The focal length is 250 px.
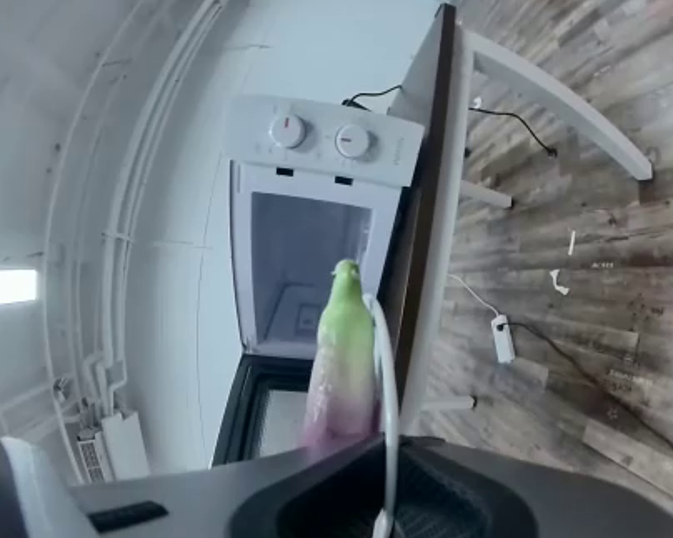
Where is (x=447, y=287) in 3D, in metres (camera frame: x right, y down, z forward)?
(0.787, 0.118, 1.676)

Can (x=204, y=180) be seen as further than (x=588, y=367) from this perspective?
Yes

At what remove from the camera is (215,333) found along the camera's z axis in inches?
95.29

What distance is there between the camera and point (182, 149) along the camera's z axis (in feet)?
8.308

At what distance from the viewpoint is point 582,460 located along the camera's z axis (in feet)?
1.360

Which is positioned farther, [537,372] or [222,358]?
[222,358]

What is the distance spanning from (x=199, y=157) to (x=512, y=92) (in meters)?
2.788

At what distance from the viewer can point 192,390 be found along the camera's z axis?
238.2 cm

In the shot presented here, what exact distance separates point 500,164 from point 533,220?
49.3 cm

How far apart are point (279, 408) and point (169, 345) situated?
267.4 cm

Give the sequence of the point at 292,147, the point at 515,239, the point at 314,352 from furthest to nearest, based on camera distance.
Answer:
1. the point at 515,239
2. the point at 314,352
3. the point at 292,147

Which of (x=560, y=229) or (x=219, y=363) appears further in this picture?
(x=219, y=363)

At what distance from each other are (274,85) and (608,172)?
2966mm

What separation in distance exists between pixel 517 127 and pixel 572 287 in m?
0.945

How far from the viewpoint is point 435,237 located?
13.21 inches

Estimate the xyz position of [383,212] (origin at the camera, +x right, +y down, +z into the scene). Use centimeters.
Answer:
(6.6, -8.2, 35.7)

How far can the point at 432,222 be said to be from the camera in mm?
325

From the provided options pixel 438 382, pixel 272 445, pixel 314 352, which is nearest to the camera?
pixel 272 445

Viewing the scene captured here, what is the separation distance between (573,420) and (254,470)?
3.326 feet

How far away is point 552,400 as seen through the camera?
0.621 m

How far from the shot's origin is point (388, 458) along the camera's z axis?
0.273ft

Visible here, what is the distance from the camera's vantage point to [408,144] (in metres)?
0.288

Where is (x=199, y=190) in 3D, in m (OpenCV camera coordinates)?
(-1.409, -0.813, 2.512)
